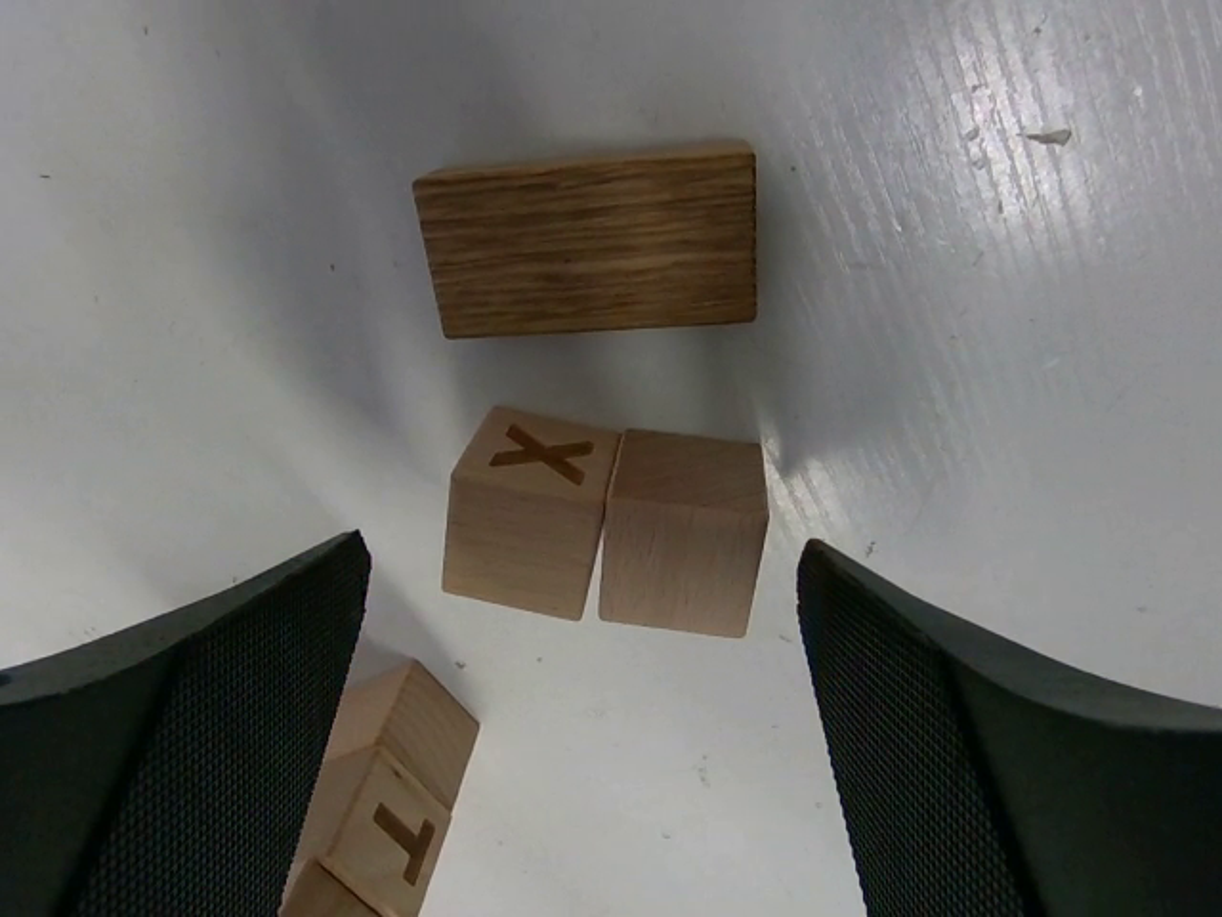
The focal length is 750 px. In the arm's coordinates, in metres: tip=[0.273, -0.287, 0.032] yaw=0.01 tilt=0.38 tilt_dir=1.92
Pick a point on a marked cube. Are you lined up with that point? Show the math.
Marked cube: at (527, 482)
Going straight down, the gripper lands at: (578, 552)
Error right in the image ≈ -0.010 m
Error up in the image ≈ 0.016 m
Image right, in the arm's axes = (cos(yaw), sin(yaw)) = (cos(0.01), sin(0.01)) = (1.000, 0.010)
Image up, in the arm's axes = (-sin(yaw), cos(yaw)) = (-0.010, 1.000)
Move = error right × image right + error up × image up = -0.010 × (1.000, 0.010) + 0.016 × (-0.010, 1.000) = (-0.010, 0.016) m
New position = tip + move = (0.273, -0.287) + (-0.010, 0.016) = (0.263, -0.271) m
Distance to move = √((-0.010)² + 0.016²) = 0.019 m
Lined up (within 0.02 m)? 0.019 < 0.02, so yes
